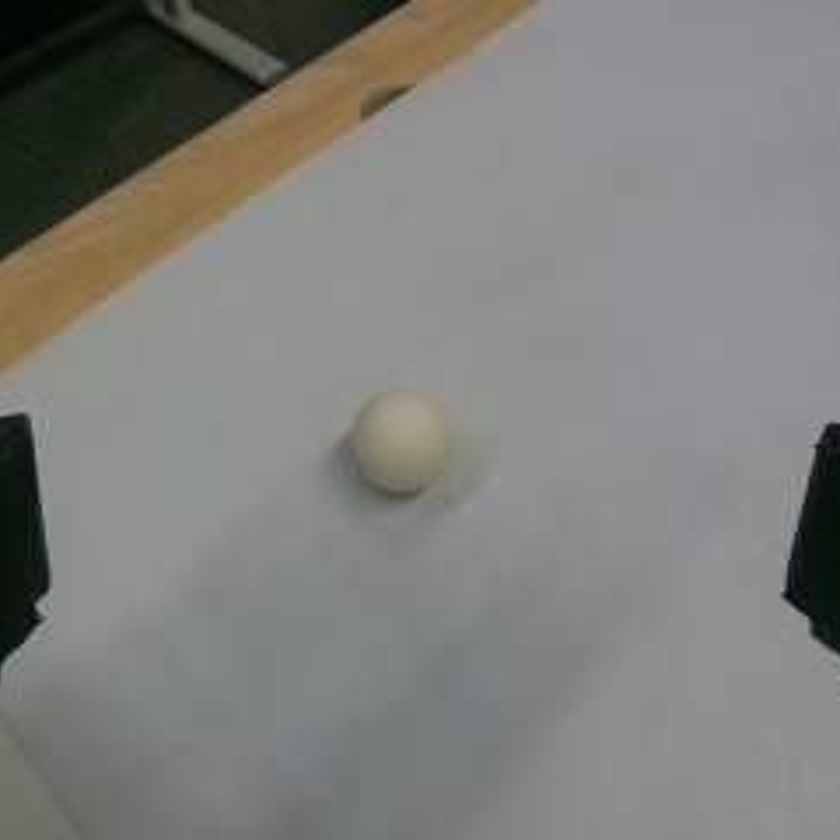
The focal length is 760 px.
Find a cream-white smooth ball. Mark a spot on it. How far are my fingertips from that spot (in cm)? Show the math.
Where the fingertips would meet: at (410, 471), depth ≈ 11.4 cm
Cream-white smooth ball: at (400, 428), depth ≈ 27.9 cm
Ahead = object depth - fingertip depth = 27.9 - 11.4 = 16.5 cm
Right of the fingertips ≈ 1.0 cm
Down from the fingertips ≈ -0.5 cm
Straight-line distance = √(ahead² + right² + down²) = √(16.5² + 1.0² + (-0.5)²) = 16.5 cm
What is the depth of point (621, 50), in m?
0.460
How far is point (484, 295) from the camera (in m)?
0.358
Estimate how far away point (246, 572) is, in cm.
29.1
